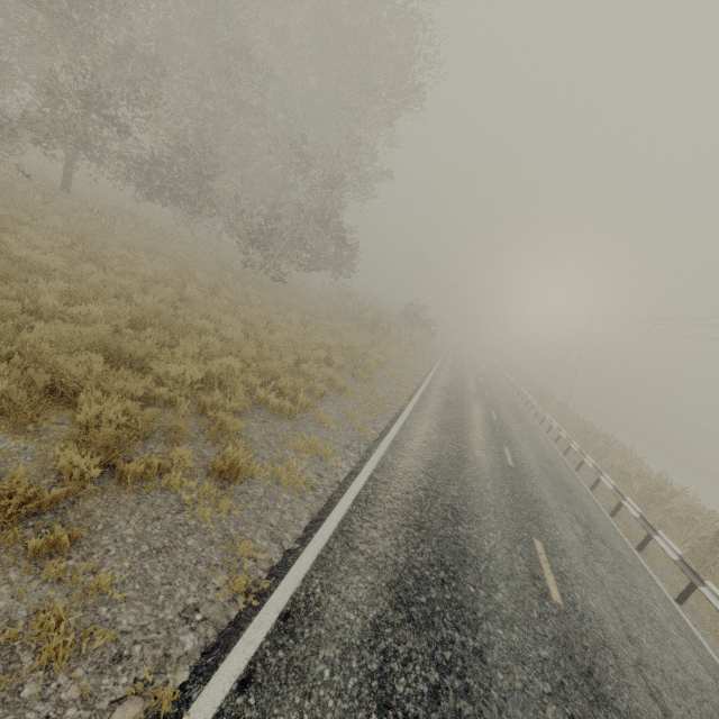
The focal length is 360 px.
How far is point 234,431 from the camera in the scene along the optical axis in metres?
5.99

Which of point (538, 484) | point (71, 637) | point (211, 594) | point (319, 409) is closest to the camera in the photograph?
point (71, 637)

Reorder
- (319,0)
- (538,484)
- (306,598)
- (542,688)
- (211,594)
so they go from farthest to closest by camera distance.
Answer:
(319,0) > (538,484) > (542,688) > (306,598) > (211,594)

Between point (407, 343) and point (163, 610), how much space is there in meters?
24.1

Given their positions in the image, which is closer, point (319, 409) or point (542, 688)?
point (542, 688)

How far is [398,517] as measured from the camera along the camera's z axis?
19.3 ft

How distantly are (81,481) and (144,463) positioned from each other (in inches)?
23.7

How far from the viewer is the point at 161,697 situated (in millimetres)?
2596

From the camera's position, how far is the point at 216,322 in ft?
35.2

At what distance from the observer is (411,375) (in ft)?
60.4

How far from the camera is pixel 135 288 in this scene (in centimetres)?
956

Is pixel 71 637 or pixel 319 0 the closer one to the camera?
pixel 71 637

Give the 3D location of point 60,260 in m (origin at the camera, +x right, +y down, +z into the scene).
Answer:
(-7.66, -2.55, 9.20)

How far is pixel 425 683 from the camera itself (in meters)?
3.48

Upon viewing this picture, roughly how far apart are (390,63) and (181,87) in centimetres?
1146

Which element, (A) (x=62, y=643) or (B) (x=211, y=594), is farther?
(B) (x=211, y=594)

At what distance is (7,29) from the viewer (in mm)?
15742

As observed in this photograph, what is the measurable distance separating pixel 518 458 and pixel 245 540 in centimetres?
1082

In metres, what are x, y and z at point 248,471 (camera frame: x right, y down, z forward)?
(-1.66, 1.68, 5.39)

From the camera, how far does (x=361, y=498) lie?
19.6 ft

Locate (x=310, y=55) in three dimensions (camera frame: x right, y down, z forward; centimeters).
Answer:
(-272, -1692, 2002)

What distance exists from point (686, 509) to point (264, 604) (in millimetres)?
19264
